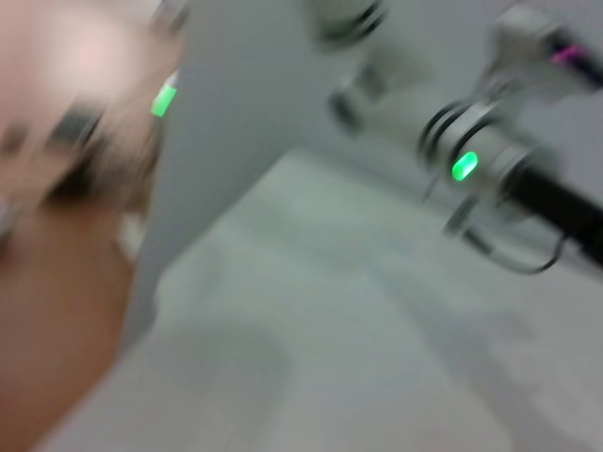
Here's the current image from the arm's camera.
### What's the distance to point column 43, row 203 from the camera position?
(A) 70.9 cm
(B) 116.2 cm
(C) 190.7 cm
C

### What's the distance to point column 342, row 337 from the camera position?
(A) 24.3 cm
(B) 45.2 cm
B

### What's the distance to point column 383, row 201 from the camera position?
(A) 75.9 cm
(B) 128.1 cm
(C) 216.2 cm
A

